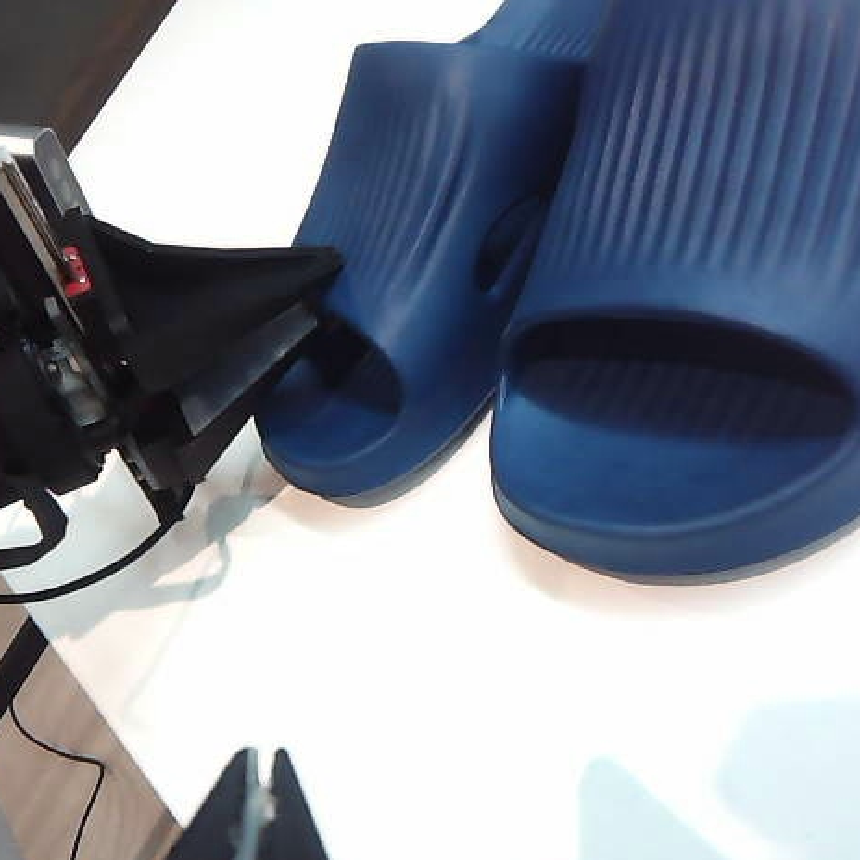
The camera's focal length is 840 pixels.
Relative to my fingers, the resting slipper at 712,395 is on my right.
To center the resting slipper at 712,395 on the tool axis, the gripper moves 102 mm right and 23 mm down.
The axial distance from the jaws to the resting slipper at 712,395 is 132 mm.
